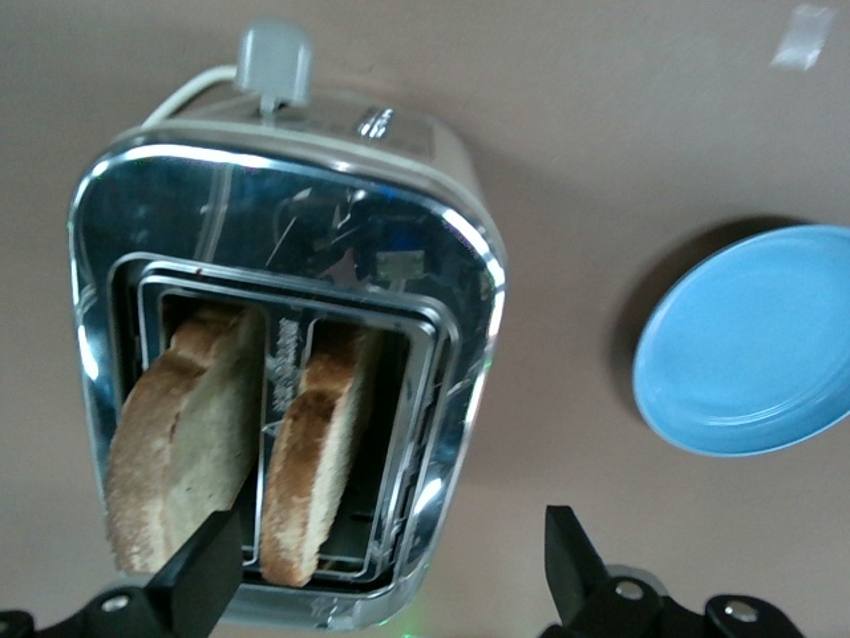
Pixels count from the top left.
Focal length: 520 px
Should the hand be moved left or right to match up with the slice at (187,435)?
Left.

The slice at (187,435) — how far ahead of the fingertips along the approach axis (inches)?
0.3 inches.

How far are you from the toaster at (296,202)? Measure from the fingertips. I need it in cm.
10.5 centimetres.

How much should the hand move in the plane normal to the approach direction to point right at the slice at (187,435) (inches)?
Left by 2.8 inches / up by 1.0 inches.

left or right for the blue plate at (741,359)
Right.

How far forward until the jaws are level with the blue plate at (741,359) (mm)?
239 millimetres.

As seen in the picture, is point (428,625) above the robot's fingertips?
No.

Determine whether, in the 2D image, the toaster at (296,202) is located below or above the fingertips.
Above.

